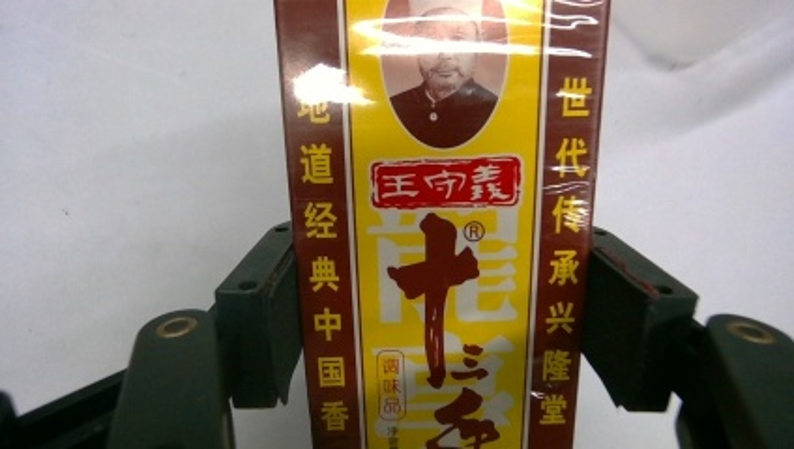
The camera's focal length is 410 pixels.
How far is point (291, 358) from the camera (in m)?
0.077
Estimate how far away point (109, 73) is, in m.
0.177
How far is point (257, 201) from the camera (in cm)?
16.1
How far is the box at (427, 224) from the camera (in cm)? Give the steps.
Actual size ≈ 5.6 cm
Endpoints: (293, 224), (588, 224)
Size in pixels = 588 - 293 = 295 px
Distance = focal length × actual size / size in pixels = 410 × 5.6 / 295 = 7.8 cm
